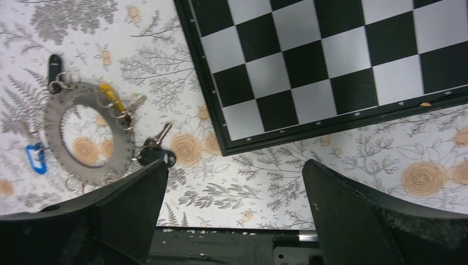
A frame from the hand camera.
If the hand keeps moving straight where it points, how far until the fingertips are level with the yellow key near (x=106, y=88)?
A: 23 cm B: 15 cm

B

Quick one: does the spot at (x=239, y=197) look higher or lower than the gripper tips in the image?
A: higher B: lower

B

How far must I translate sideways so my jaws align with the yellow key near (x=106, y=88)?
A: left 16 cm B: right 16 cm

A

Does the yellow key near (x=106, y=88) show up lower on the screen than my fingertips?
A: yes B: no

B

